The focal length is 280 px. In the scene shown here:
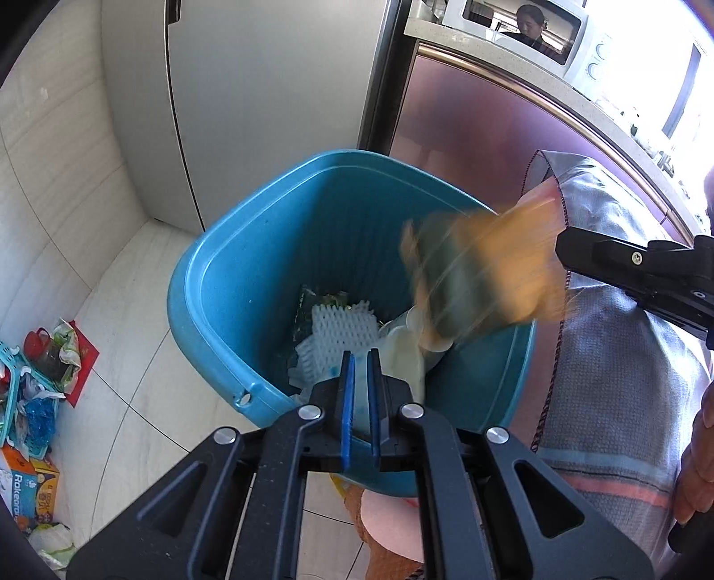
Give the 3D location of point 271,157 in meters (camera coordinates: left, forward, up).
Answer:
(0.203, 0.552, 0.298)

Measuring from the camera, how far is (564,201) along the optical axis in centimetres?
19.3

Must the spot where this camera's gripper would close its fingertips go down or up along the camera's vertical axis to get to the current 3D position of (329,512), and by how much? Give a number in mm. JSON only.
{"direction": "down", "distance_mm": 566}

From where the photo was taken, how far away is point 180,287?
0.380 feet

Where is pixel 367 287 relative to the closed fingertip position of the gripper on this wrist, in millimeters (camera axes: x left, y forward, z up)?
(-8, 174, 36)

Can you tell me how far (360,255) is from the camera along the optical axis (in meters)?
0.276

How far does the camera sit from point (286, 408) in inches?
3.94

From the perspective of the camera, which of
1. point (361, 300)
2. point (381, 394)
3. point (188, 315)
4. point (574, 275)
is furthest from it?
point (361, 300)

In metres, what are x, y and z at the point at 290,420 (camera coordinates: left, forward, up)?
(0.021, 0.073, -0.039)

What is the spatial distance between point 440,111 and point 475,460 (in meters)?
0.565

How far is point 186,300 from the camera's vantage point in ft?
0.371

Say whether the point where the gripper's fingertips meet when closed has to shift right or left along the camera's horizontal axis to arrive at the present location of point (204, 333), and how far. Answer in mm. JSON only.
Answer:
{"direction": "left", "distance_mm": 69}

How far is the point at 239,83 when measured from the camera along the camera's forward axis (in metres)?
0.406

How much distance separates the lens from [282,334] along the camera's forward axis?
28.1cm

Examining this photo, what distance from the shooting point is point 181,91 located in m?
0.428

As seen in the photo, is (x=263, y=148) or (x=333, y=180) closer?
(x=333, y=180)

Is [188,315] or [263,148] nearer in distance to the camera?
[188,315]

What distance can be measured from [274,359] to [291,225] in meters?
0.146

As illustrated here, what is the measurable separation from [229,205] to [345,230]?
63.4 centimetres

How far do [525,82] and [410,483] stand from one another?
586mm

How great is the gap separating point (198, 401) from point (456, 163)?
0.917 meters

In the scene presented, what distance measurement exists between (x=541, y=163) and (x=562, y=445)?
0.408 m

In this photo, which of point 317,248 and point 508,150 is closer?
point 317,248

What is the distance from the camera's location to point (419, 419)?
7.3 centimetres

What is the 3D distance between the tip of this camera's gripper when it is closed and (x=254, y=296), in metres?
0.115

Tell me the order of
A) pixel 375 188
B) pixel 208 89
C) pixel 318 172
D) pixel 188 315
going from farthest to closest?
1. pixel 208 89
2. pixel 375 188
3. pixel 318 172
4. pixel 188 315

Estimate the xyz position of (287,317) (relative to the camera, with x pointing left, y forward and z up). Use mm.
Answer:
(76, 279, -30)
